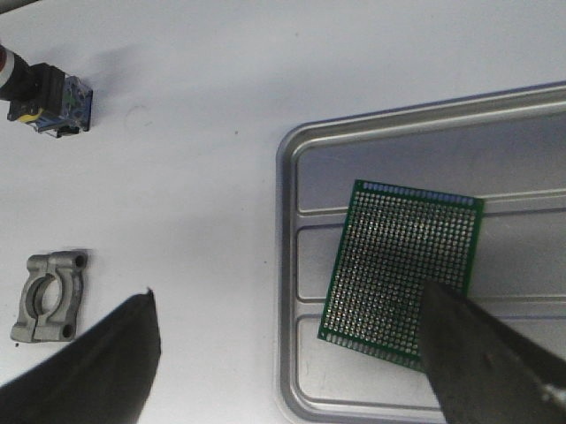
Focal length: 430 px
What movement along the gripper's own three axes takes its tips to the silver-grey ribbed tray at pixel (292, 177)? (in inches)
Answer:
right: 0.1 in, then up: 0.0 in, then forward: 5.0 in
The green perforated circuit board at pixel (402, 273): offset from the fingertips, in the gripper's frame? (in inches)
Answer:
right: 2.1 in, then down: 1.2 in, then forward: 3.2 in
